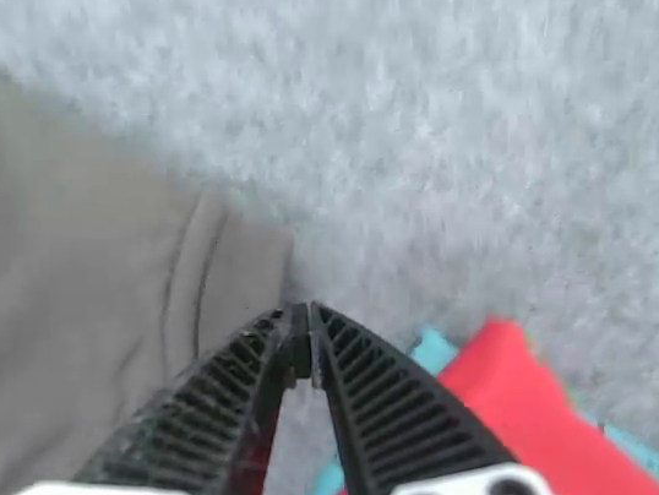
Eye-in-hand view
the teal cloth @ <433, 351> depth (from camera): 168 millimetres
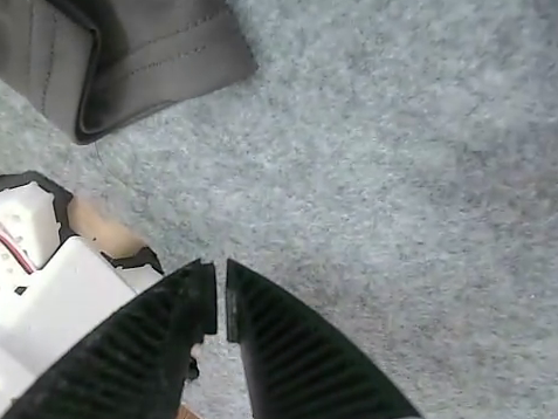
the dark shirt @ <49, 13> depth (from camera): 144 millimetres
